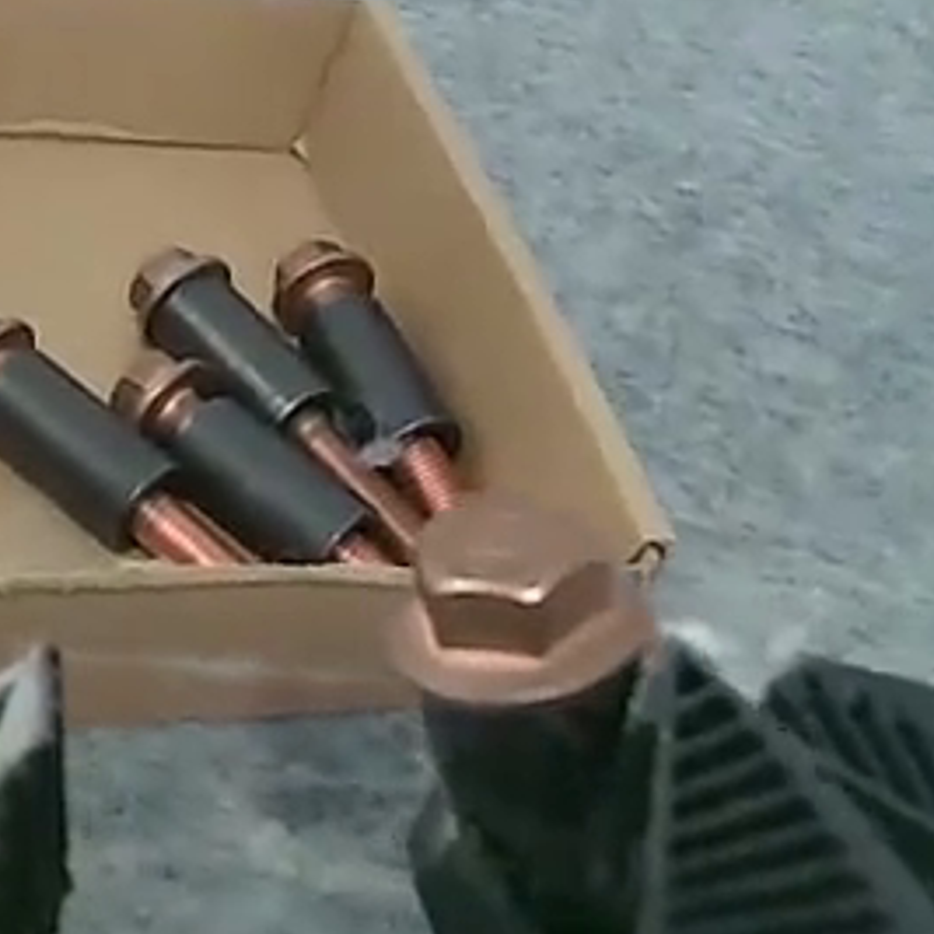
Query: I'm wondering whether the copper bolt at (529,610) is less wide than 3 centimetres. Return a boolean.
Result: True
